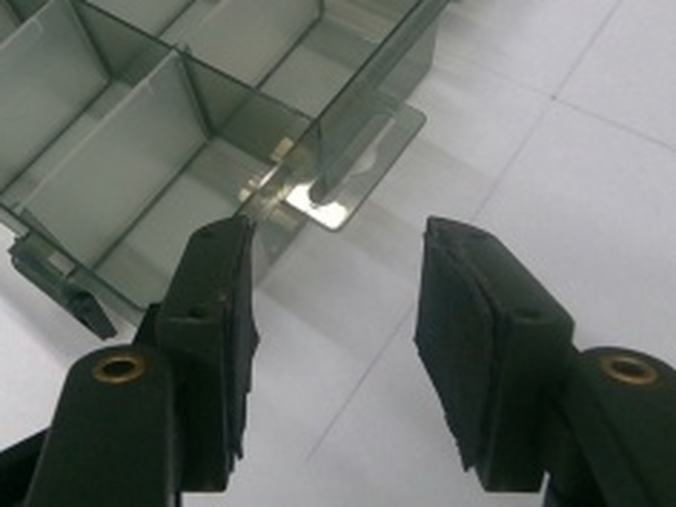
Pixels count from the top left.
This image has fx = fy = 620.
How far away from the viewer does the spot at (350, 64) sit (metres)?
0.217

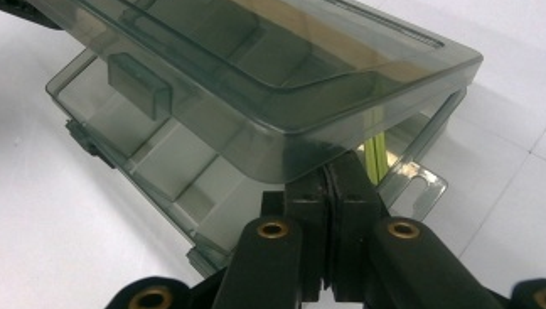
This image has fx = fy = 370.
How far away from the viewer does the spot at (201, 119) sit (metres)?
0.092

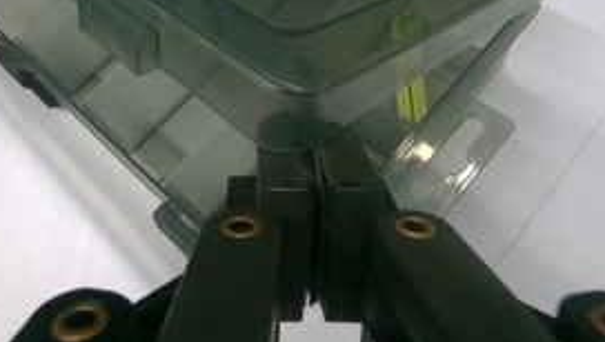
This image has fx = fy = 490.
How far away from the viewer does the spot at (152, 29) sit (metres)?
0.094

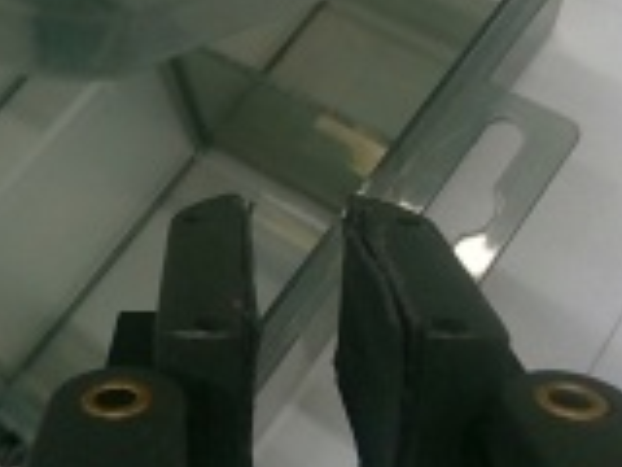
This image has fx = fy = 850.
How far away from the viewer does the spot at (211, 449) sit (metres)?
0.075

